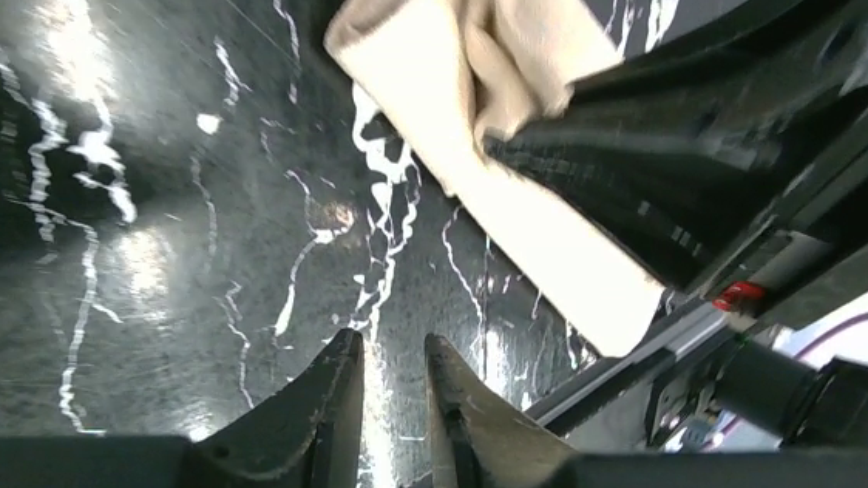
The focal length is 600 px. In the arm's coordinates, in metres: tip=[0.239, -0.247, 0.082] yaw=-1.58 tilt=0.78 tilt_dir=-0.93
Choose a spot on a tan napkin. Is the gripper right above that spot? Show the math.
Tan napkin: pixel (462, 31)
Where the gripper would land: (263, 253)
Gap right in the image ≈ 0.063 m
Gap up in the image ≈ 0.069 m
Image right, in the arm's axes = (cos(yaw), sin(yaw)) = (cos(-1.58), sin(-1.58)) = (-0.009, -1.000)
Image up, in the arm's axes = (-sin(yaw), cos(yaw)) = (1.000, -0.009)
Move = gap right · image right + gap up · image up = 0.063 · (-0.009, -1.000) + 0.069 · (1.000, -0.009) = (0.068, -0.064) m
Target = tip + move = (0.239, -0.247) + (0.068, -0.064) = (0.307, -0.311) m
Length of the move = √(0.068² + (-0.064)²) = 0.093 m
Lined up (within 0.02 m)? 0.093 ≥ 0.02, so no
